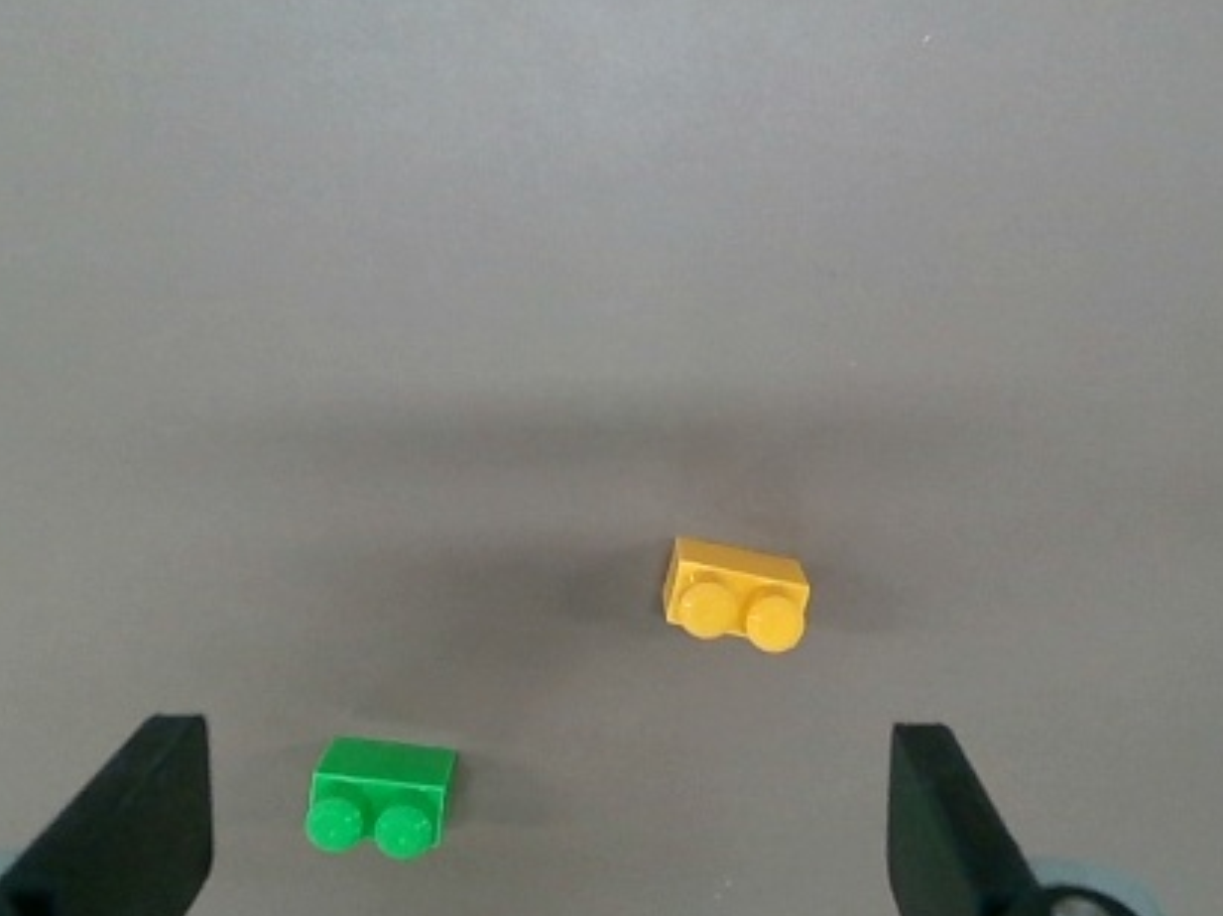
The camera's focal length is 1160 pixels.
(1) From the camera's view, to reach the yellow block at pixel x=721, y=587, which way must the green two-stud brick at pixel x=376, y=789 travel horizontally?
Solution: right
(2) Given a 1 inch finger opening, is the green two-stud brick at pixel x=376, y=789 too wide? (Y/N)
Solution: Y
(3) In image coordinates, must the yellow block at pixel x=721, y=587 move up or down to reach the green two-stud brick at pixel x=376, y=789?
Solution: down
